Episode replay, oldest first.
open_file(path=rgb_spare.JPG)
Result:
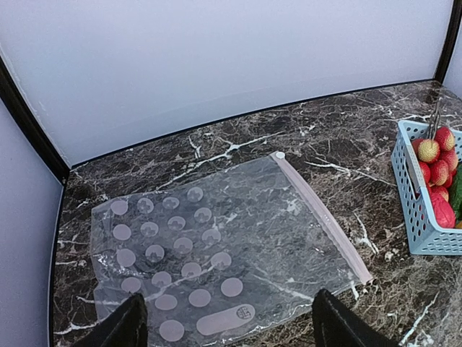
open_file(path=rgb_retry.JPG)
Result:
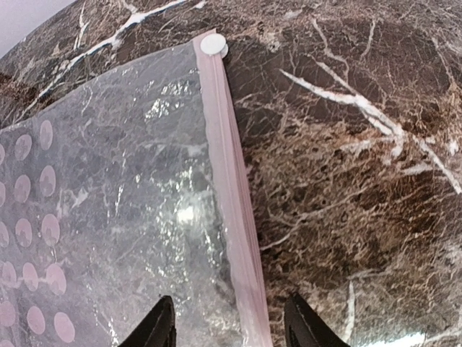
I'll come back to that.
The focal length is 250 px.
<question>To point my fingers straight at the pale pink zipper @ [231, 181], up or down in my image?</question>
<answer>up</answer>
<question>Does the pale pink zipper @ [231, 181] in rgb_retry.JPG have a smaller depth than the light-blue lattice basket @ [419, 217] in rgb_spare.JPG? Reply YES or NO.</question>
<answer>YES</answer>
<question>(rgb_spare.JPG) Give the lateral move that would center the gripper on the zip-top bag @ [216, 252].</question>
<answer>left 1.4 cm</answer>
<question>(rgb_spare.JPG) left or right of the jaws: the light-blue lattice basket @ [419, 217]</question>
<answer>right</answer>
